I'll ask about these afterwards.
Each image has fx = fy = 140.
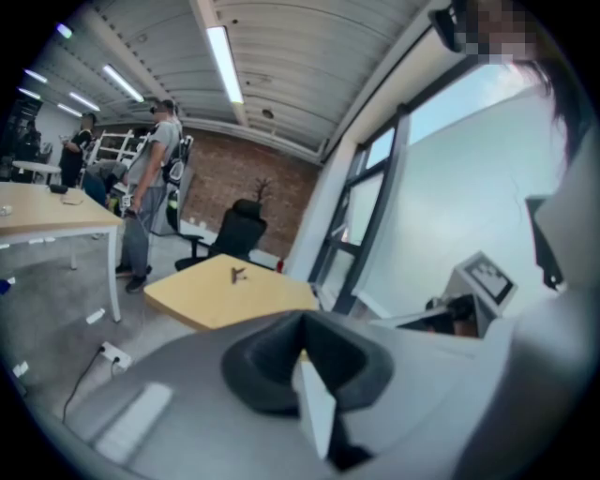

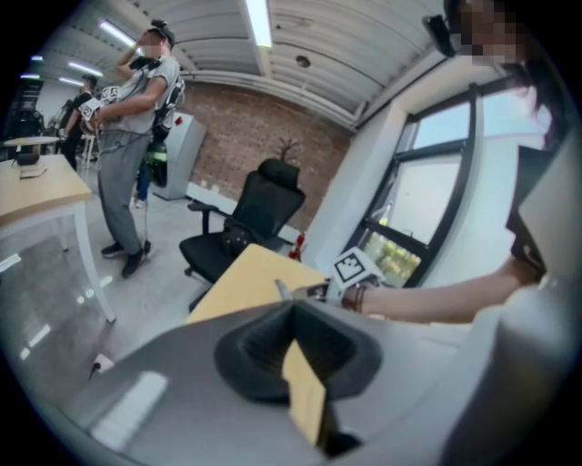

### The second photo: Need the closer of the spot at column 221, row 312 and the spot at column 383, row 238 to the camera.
The spot at column 221, row 312

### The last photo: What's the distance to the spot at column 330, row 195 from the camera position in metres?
2.21m

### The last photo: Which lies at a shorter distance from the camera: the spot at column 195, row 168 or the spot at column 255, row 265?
The spot at column 255, row 265

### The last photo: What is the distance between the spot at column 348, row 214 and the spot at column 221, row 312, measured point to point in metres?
1.49m

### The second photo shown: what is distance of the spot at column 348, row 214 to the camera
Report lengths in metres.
1.46m

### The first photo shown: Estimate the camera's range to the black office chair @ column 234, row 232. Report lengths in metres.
1.38m

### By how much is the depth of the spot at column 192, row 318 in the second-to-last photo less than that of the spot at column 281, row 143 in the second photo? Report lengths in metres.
1.91m

